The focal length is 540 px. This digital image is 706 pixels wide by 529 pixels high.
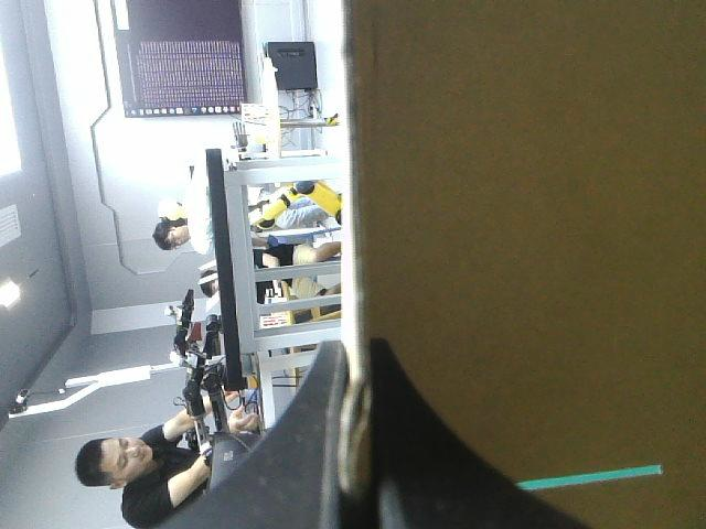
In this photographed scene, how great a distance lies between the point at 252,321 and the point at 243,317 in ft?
0.10

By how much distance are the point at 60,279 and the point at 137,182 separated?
1.09m

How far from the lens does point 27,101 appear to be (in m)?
4.36

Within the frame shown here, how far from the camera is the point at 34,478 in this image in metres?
3.55

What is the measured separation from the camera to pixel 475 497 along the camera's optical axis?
0.207 feet

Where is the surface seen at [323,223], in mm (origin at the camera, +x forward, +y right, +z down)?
(3785, -173, -98)

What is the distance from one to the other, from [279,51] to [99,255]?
248.6 cm

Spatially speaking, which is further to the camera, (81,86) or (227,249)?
(81,86)

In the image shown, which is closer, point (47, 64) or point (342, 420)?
point (342, 420)

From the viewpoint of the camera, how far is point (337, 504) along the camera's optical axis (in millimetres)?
64

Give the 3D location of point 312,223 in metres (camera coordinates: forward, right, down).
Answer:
(3.711, -0.245, -0.096)

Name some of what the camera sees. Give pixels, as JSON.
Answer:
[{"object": "board", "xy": [530, 220]}]

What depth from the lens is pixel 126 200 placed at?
4.88m

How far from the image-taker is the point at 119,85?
4.55m

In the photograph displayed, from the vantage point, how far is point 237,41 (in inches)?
180.31

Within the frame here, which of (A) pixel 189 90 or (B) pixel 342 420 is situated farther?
(A) pixel 189 90

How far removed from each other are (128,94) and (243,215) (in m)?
3.44

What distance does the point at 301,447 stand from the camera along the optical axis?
0.08 m
